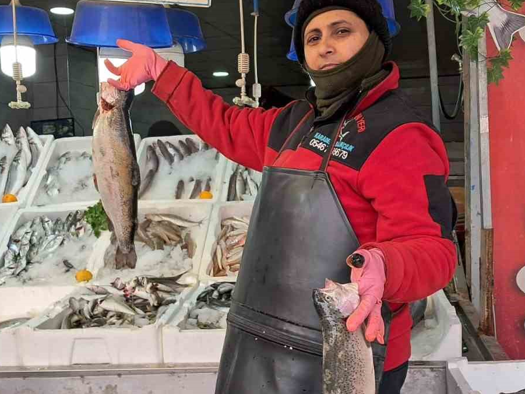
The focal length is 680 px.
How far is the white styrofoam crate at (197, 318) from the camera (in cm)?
313.7
